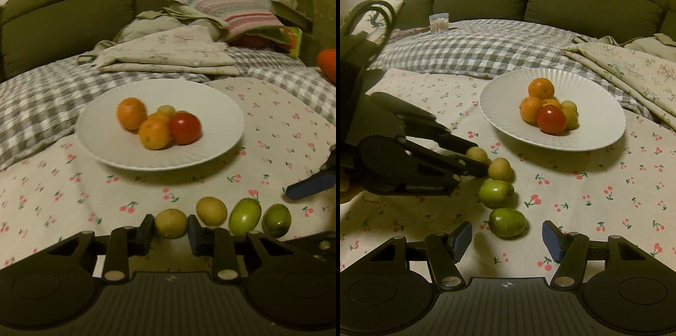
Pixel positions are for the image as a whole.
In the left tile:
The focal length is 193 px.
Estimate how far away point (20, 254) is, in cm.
13.9
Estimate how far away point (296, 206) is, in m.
0.176
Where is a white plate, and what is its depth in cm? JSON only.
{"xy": [214, 144], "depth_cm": 20.4}
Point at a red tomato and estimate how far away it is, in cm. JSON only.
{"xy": [185, 128], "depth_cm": 20.9}
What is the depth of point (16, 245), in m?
0.144
